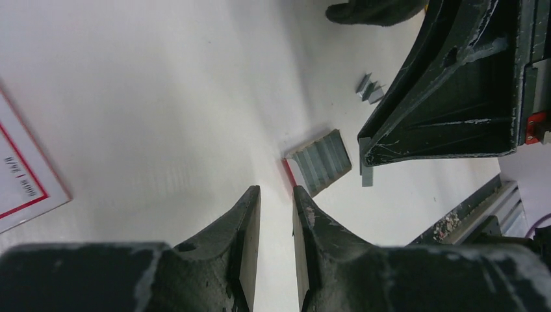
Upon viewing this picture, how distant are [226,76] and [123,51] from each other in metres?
0.068

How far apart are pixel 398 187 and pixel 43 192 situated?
12.63 inches

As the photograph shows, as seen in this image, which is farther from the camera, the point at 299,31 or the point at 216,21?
the point at 299,31

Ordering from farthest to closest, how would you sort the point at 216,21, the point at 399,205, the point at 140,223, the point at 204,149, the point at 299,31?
the point at 399,205 > the point at 299,31 > the point at 216,21 > the point at 204,149 > the point at 140,223

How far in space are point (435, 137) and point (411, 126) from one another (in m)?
0.016

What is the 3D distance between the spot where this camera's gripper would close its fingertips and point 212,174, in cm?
6.1

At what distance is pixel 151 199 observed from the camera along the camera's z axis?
165 mm

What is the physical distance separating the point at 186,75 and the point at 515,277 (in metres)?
0.195

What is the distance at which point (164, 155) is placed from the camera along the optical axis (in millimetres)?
173

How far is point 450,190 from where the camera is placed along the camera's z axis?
415 mm

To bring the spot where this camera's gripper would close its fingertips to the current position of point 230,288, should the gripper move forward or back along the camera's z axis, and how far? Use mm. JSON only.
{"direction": "back", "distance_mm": 85}

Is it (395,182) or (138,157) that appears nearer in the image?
(138,157)

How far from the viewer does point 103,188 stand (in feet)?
0.496

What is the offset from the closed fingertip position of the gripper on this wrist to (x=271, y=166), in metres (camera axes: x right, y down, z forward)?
(-0.004, -0.011, 0.073)

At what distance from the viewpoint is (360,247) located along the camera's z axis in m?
0.071

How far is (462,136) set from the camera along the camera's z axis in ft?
0.521

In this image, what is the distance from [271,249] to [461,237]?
346mm

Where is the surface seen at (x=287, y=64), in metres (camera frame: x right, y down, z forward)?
(0.007, -0.082, 0.249)

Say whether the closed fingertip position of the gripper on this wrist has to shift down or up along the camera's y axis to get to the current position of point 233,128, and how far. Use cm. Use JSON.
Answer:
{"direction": "up", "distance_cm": 3.9}

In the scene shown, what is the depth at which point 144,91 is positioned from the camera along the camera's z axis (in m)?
0.172

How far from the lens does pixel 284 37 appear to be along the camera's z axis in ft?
0.826

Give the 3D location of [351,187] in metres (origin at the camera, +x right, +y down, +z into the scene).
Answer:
(0.070, 0.030, 0.277)

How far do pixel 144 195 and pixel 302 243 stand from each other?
0.110 m

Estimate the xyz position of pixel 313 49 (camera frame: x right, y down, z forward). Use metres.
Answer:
(0.033, -0.105, 0.273)

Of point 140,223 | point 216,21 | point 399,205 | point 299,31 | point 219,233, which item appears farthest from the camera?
point 399,205

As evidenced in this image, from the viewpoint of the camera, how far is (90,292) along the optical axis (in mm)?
30
